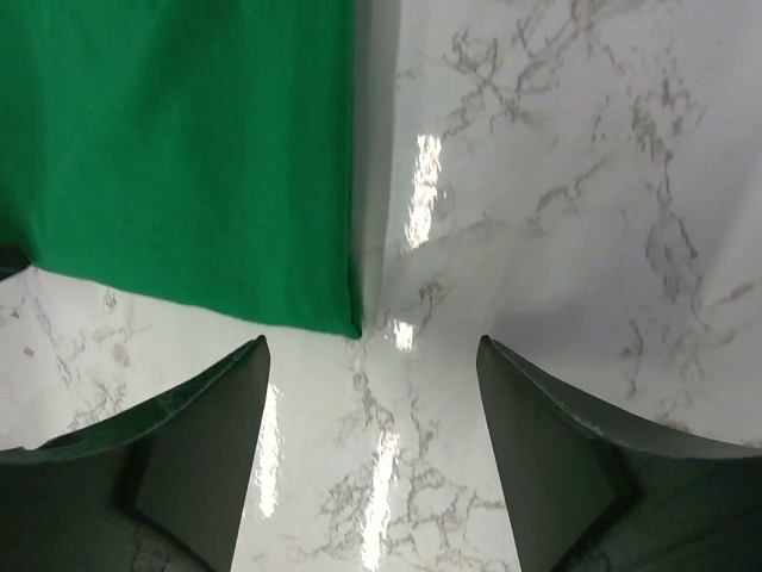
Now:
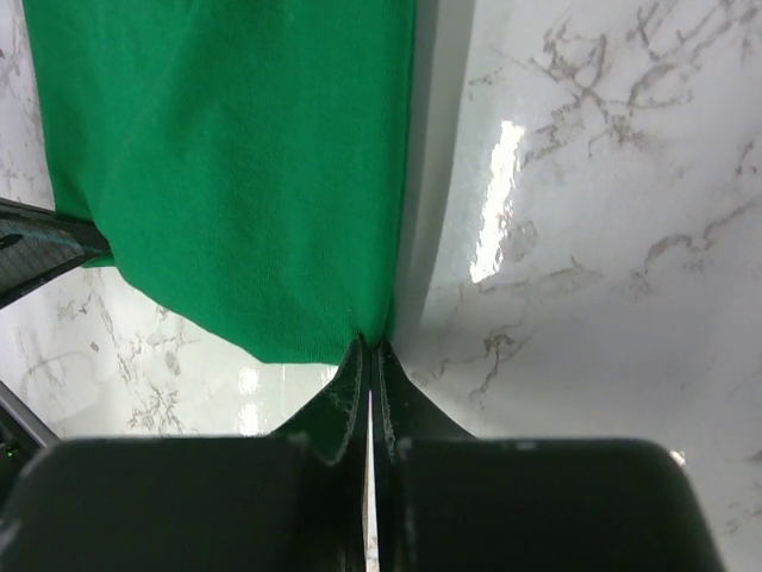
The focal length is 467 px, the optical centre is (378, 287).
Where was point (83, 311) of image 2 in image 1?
[15, 315]
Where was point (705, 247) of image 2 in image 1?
[577, 195]
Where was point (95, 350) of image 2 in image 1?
[30, 356]
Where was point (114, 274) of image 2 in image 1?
[55, 272]
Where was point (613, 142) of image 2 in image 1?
[508, 120]
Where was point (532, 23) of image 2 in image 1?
[443, 29]
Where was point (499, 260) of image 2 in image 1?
[427, 220]
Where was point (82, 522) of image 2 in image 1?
on the gripper
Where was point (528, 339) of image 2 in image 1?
[454, 283]
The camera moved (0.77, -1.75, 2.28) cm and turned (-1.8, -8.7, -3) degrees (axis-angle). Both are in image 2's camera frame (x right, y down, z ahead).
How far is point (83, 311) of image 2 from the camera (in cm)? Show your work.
Match in image 1: (15, 315)
Lens distortion: small
Corrected for the turn = (15, 315) rotated by (1.8, 8.7, 3) degrees = (117, 283)
Shift in x = 117 - 83 = 34 px
Pixels from centre = 117 - 378 = -261 px
Depth = (focal length * move right - pixels from centre * move ahead) / shift = (467 * 0.77 - (-261) * 2.28) / 34 = (359.59 - (-595.08)) / 34 = 954.67 / 34 = 28.1 cm
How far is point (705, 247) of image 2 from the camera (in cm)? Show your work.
Match in image 1: (577, 195)
Lens distortion: small
Corrected for the turn = (577, 195) rotated by (1.8, 8.7, 3) degrees = (675, 185)
Shift in y = 185 - 247 = -62 px
Pixels from centre = 185 - 287 = -102 px
Depth = (focal length * move down - pixels from centre * move ahead) / shift = (467 * (-1.75) - (-102) * 2.28) / (-62) = (-817.25 - (-232.56)) / (-62) = -584.69 / (-62) = 9.4 cm
